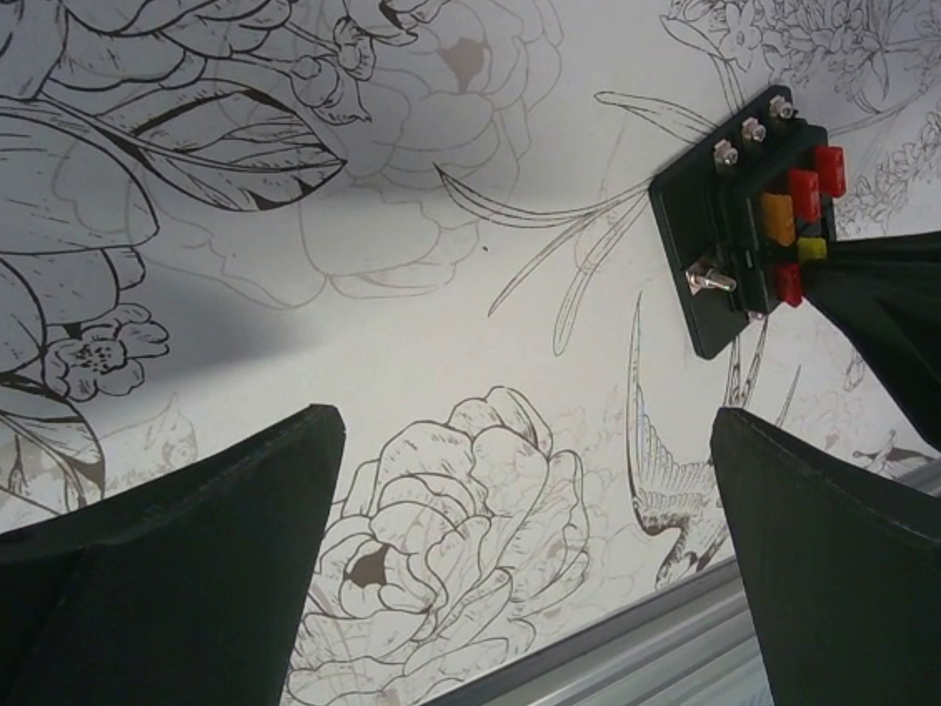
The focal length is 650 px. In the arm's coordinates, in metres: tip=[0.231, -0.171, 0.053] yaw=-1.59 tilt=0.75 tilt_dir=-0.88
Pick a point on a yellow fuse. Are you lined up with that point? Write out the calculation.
Yellow fuse: at (775, 205)
Where the gripper would land, going straight down: (408, 344)
Error right in the picture: about 0.126 m
Error up in the picture: about 0.029 m
Picture right, in the arm's axes = (cos(yaw), sin(yaw)) = (cos(-1.59), sin(-1.59)) = (-0.019, -1.000)
Picture up, in the arm's axes = (-sin(yaw), cos(yaw)) = (1.000, -0.019)
Move = error right * picture right + error up * picture up = 0.126 * (-0.019, -1.000) + 0.029 * (1.000, -0.019) = (0.027, -0.127) m
Target = tip + move = (0.231, -0.171) + (0.027, -0.127) = (0.258, -0.298) m
Length of the move = sqrt(0.027^2 + (-0.127)^2) = 0.130 m
Lined up (within 0.02 m)? 0.130 >= 0.02, so no
